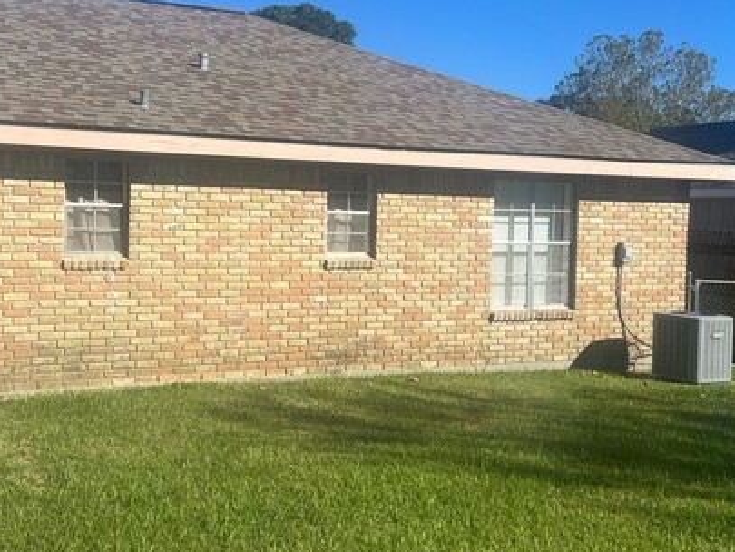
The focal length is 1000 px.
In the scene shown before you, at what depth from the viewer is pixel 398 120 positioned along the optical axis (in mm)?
12356

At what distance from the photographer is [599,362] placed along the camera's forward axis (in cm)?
1351

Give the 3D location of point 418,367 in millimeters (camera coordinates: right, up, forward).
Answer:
(607, -1106, 12286)

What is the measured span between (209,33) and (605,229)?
630 cm

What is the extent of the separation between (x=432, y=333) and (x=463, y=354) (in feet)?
1.77

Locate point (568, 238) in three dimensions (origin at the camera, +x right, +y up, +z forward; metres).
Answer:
(2.58, 0.49, 13.18)

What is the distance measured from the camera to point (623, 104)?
51504 mm

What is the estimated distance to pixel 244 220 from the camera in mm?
11034

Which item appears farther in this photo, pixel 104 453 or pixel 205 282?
pixel 205 282

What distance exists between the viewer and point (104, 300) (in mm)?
10322

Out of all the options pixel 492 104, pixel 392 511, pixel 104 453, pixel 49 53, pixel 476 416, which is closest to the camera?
pixel 392 511

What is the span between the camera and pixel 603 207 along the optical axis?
43.6ft

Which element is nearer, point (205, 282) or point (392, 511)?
point (392, 511)

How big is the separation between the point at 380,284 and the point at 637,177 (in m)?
3.78

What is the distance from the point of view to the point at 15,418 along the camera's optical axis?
8.65 m

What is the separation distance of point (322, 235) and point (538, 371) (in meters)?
3.34

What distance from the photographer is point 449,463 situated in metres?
7.78

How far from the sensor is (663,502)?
23.0ft

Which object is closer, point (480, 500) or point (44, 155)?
point (480, 500)

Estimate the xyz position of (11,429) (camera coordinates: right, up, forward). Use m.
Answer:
(-2.97, -1.29, 8.22)

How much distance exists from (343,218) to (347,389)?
211 centimetres

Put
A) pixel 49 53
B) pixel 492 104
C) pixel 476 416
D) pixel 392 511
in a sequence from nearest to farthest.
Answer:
1. pixel 392 511
2. pixel 476 416
3. pixel 49 53
4. pixel 492 104

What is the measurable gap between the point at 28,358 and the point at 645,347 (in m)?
8.01
